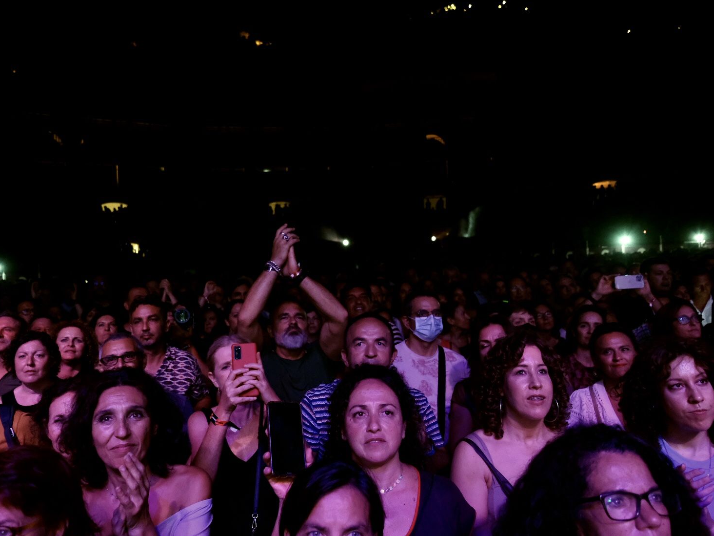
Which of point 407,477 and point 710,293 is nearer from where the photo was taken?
point 407,477

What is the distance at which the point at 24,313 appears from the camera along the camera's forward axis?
6785mm

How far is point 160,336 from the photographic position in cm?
482

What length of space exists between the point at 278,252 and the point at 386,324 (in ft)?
3.03

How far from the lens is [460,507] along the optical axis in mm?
2280

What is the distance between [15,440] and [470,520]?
7.81 ft

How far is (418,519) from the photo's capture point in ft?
7.18

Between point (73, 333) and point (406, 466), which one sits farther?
point (73, 333)

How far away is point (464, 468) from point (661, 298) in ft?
16.9

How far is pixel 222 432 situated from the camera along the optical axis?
2.72 m

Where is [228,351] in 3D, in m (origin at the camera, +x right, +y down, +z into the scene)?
(-0.76, 0.49, 3.41)

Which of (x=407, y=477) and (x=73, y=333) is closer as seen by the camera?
(x=407, y=477)

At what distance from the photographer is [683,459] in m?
2.52

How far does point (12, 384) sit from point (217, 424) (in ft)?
8.03

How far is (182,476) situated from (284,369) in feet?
5.28

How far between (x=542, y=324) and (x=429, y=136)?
13.3 metres

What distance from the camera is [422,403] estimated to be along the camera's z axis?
112 inches

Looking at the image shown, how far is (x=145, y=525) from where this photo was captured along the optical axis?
75.8 inches

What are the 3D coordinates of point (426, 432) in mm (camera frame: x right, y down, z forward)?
(331, 783, 2773)

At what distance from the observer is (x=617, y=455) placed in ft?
5.99

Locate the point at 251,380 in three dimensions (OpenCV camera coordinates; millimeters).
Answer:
(-495, 525, 2692)

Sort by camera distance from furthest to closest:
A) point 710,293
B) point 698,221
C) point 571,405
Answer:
point 698,221 → point 710,293 → point 571,405

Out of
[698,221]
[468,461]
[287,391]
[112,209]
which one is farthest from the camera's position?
[698,221]
